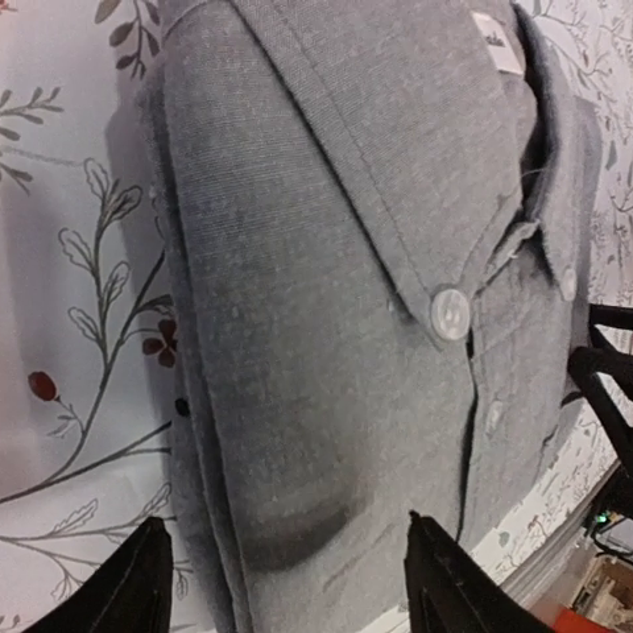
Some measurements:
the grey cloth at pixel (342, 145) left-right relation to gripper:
right
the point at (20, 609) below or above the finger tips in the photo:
below
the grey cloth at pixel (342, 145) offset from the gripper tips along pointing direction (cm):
3.1
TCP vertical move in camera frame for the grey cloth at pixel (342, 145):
up
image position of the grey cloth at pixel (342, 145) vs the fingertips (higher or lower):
higher
